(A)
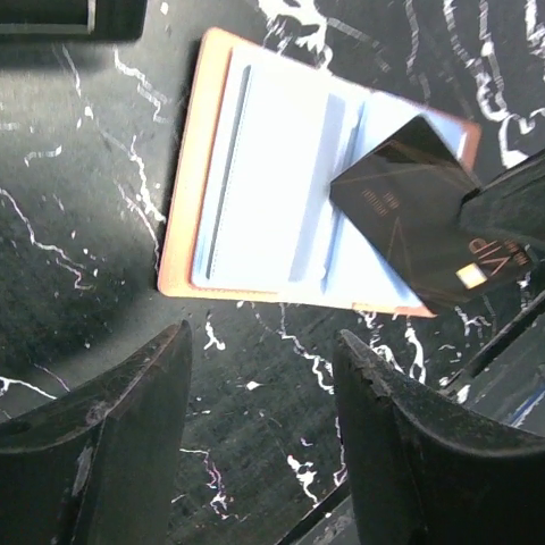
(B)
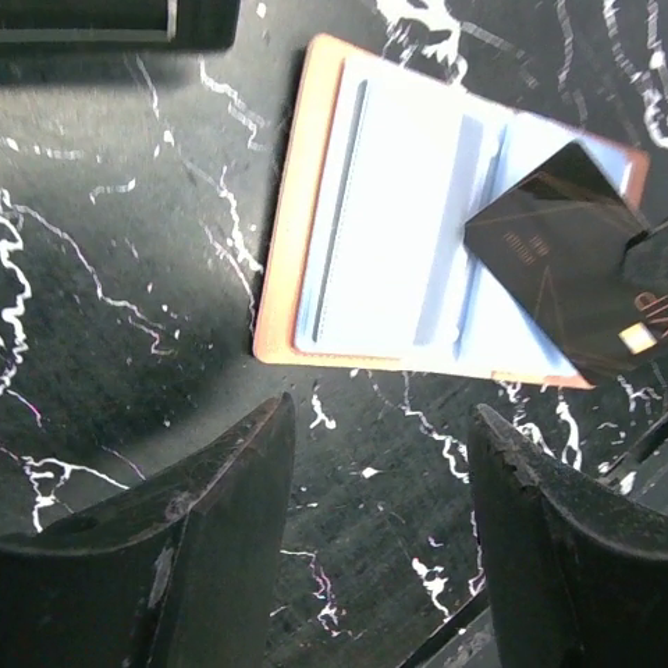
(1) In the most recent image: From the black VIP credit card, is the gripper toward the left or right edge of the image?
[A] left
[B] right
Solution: [A] left
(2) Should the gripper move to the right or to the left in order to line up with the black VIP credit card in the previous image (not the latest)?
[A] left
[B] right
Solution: [B] right
